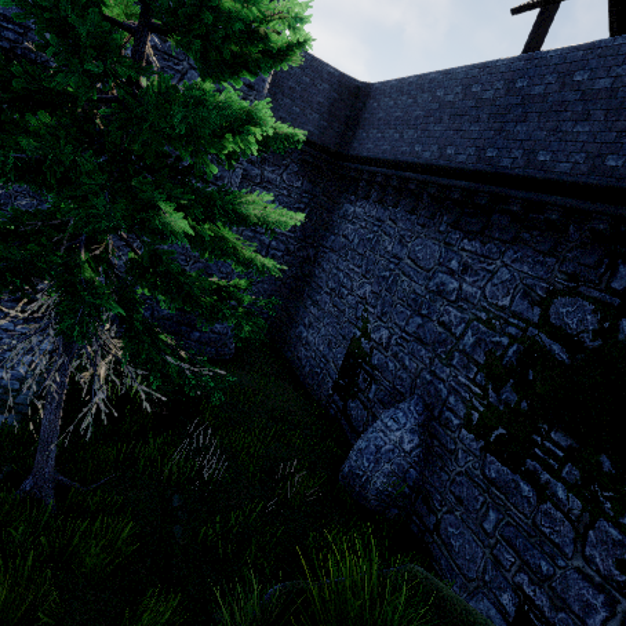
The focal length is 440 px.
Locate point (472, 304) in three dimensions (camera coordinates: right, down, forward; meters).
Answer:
(3.63, -0.20, 9.74)

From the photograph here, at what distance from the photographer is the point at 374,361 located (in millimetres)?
12653

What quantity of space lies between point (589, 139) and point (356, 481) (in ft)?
27.6

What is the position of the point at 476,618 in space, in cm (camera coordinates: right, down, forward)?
(185, 346, 471)

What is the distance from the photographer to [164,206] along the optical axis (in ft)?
14.6

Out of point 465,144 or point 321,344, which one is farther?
point 321,344

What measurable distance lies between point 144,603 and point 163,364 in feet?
10.2

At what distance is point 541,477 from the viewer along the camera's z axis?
732cm

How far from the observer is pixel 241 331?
5.97m

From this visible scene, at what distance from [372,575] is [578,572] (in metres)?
4.34

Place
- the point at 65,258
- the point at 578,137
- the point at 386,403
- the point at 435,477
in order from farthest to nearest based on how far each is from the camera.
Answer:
the point at 386,403 → the point at 435,477 → the point at 578,137 → the point at 65,258

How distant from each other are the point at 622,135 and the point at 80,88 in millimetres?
7748

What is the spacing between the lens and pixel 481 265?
9754 mm

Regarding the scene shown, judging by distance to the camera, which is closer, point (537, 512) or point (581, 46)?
point (537, 512)

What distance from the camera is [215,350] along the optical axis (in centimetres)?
1472

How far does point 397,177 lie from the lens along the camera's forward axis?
13.1m

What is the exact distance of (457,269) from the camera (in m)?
10.4

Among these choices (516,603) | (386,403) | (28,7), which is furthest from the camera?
(386,403)

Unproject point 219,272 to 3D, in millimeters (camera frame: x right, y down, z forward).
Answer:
(-2921, -1278, 14526)

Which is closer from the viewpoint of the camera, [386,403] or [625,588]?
[625,588]

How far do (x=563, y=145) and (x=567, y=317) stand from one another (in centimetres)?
321

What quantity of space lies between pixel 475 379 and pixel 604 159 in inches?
186

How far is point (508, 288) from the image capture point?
29.3ft
